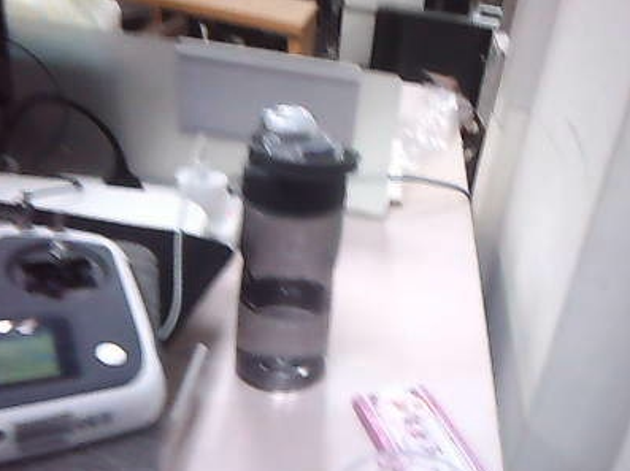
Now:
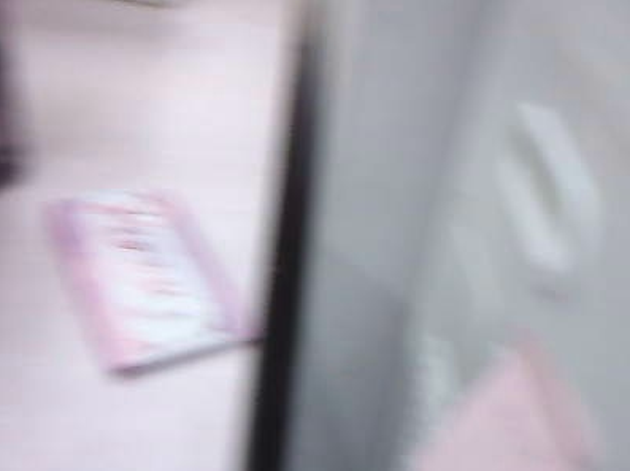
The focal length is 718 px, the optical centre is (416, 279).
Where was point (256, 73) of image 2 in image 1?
[459, 280]
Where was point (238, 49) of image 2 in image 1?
[441, 257]
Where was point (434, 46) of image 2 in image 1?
out of view
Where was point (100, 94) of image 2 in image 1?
[356, 300]
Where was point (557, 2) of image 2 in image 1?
out of view
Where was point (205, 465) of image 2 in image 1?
out of view
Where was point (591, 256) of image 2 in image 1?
out of view
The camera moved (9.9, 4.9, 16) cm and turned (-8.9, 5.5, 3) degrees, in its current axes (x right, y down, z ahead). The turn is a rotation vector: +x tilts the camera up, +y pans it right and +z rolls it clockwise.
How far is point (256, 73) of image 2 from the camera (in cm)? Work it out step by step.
Same point in image 1: (459, 280)
Lens distortion: small
With the camera's turn undone = (459, 280) rotated by (8.9, -5.5, -3) degrees = (387, 167)
Parallax in x = 387 − 256 = 131 px
Pixels from centre = 387 − 416 = -29 px
Depth = (focal length × move right − pixels from centre × move ahead) / parallax = (718 × 9.9 − (-29) × 16) / 131 = (7108.2 − (-464)) / 131 = 7572.2 / 131 = 57.8 cm
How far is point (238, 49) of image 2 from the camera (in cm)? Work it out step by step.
Same point in image 1: (441, 257)
Lens distortion: small
With the camera's turn undone = (441, 257) rotated by (8.9, -5.5, -3) degrees = (368, 144)
Parallax in x = 368 − 238 = 130 px
Pixels from centre = 368 − 416 = -48 px
Depth = (focal length × move right − pixels from centre × move ahead) / parallax = (718 × 9.9 − (-48) × 16) / 130 = (7108.2 − (-768)) / 130 = 7876.2 / 130 = 60.6 cm
